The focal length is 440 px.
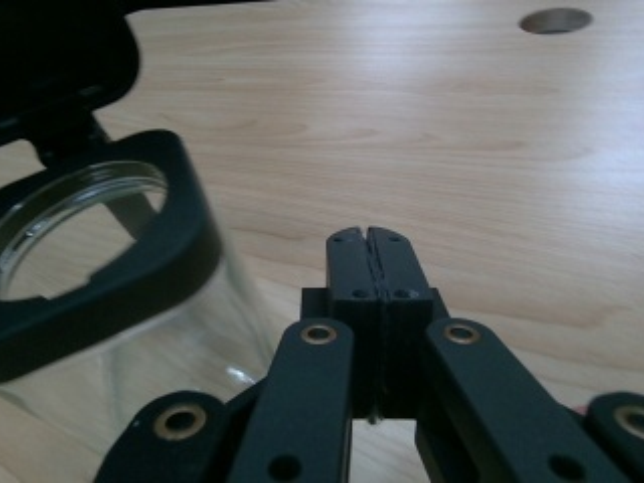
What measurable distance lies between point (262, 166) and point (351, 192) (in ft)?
0.216

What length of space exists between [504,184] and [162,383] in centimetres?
17.8

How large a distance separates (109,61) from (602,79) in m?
0.264

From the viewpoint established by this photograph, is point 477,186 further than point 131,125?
No

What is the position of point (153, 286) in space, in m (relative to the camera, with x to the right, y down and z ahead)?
(-0.040, 0.011, 0.105)

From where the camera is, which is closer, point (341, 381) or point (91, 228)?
point (341, 381)

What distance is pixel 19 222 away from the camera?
0.445 ft

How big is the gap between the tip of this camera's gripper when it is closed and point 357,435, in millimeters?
65

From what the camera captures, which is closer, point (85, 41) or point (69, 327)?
point (69, 327)

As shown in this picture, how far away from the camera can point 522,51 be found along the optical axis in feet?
0.977

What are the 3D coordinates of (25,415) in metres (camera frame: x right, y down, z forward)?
(-0.121, 0.071, 0.178)

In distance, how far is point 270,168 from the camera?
0.264 metres

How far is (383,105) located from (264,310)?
0.167m

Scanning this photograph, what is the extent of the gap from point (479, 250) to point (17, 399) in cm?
20.5

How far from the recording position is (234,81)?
36.7cm

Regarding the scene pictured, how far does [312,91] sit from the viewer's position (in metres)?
0.322

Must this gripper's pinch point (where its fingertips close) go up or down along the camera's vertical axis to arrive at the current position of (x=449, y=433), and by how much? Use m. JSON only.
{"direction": "down", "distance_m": 0.024}

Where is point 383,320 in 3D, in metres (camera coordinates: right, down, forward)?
(0.011, 0.014, 0.080)

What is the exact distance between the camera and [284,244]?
21.5cm

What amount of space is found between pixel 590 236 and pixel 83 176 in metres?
0.193

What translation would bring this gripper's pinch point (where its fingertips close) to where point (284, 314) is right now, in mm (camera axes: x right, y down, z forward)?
(-26, 24, 72)

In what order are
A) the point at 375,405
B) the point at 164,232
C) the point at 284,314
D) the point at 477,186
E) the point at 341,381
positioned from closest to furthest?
the point at 341,381
the point at 375,405
the point at 164,232
the point at 284,314
the point at 477,186

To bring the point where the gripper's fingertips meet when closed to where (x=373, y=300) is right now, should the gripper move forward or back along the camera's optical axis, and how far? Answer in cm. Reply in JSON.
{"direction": "back", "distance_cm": 3.3}

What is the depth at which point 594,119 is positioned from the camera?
0.230m

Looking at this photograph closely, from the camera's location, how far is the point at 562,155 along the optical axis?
21.5 centimetres

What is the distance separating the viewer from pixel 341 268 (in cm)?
9.0

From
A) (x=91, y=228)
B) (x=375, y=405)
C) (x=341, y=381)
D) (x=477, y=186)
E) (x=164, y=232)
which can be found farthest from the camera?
(x=91, y=228)
